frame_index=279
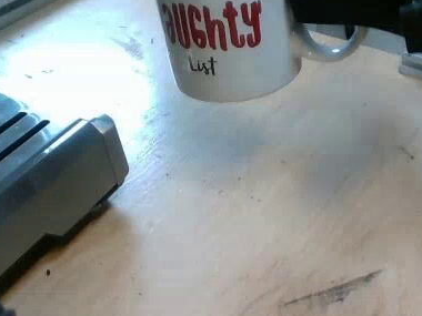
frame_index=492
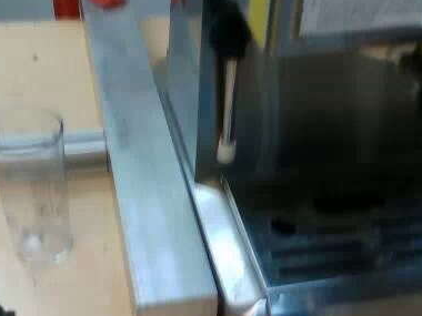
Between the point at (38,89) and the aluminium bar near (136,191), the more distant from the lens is the point at (38,89).
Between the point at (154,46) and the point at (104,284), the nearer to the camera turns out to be the point at (104,284).
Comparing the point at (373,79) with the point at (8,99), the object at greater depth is the point at (8,99).
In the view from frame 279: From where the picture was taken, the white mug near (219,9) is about 34 cm away.
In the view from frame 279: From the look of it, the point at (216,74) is 37 cm from the camera.
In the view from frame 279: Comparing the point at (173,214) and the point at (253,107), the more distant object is the point at (253,107).
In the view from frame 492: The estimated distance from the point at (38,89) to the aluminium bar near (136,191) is 24 cm.
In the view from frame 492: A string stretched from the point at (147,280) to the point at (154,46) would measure 33 cm.
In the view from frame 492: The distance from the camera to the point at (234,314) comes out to 41 cm.
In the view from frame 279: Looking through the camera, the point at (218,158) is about 47 cm away.
